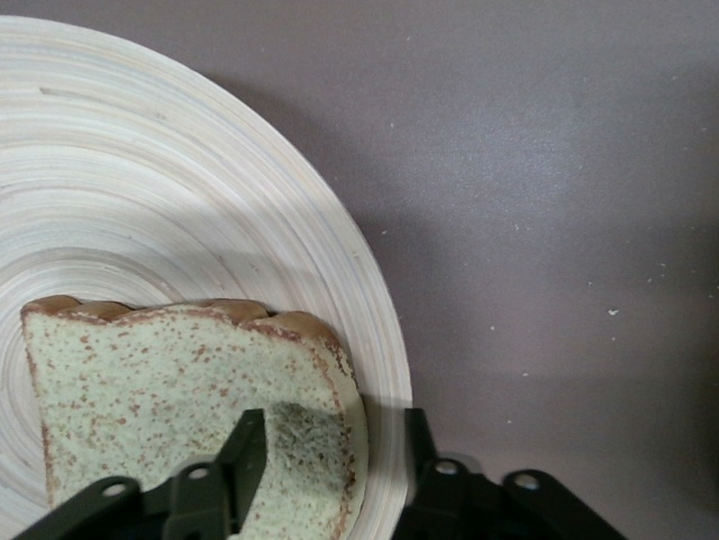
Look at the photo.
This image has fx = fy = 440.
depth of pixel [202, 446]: 17.4 cm
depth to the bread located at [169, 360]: 17.1 cm
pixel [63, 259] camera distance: 18.9 cm
